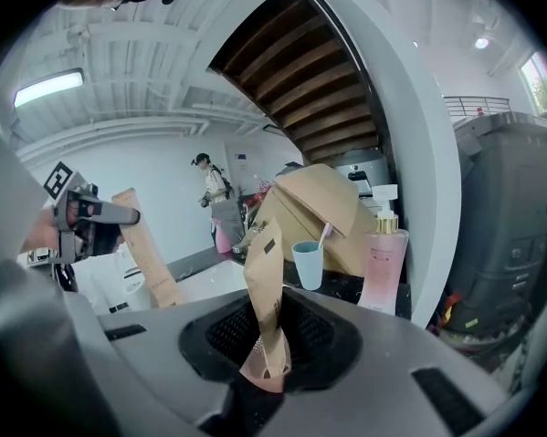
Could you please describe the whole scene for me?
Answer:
A fisheye view from a gripper shows a brown paper-like item held close to the camera, with a light blue cup, a pink pump bottle and brown cardboard behind it. Further back, a person stands near a white wall, and another gripper-like device with a black and white square marker is at the left. Overhead there is a white ceiling with a bright light, along with the underside of what looks like a wooden staircase.
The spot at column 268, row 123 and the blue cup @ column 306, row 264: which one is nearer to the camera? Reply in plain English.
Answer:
Depth-wise, of the spot at column 268, row 123 and the blue cup @ column 306, row 264, the nearer is the blue cup @ column 306, row 264.
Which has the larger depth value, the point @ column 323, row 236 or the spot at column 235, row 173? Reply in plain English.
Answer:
Of the two, the point @ column 323, row 236 and the spot at column 235, row 173, the farther is the spot at column 235, row 173.
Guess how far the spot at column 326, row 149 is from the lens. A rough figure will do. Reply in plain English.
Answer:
The spot at column 326, row 149 is at a depth of 7 feet.
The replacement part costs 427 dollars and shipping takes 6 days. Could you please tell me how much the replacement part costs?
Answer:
427 dollars
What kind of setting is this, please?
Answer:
An indoor room with white walls
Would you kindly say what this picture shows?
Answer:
It shows a wide-angle gripper view of a brown paper-like item in front of a blue cup, a pink pump bottle and some cardboard in a white-walled room.
